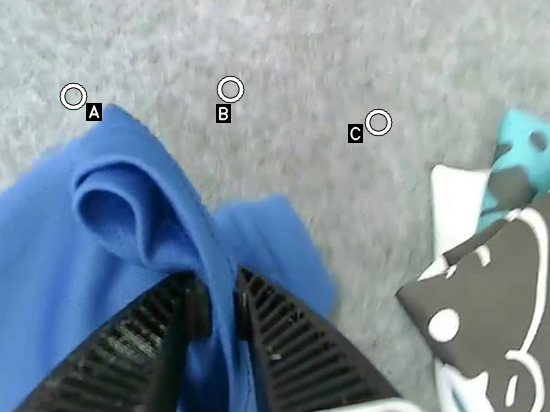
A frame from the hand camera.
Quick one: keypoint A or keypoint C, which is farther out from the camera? keypoint C
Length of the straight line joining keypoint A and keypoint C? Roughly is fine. about 6 inches
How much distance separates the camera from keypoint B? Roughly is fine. about 9 inches
